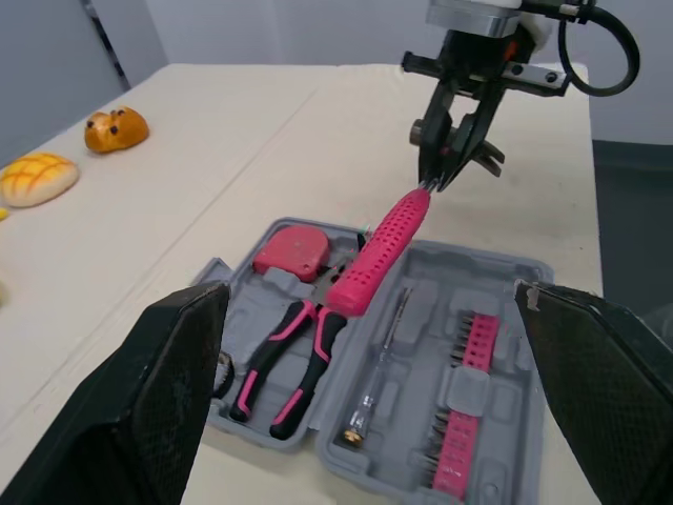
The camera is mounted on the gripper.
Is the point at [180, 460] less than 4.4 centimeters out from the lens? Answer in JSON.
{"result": false}

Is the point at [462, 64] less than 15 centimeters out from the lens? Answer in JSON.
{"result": false}

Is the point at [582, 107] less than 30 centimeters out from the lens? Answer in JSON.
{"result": false}

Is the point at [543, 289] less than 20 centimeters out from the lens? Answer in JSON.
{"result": true}

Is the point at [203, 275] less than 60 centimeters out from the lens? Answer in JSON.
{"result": true}

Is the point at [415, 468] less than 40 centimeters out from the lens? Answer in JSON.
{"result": true}

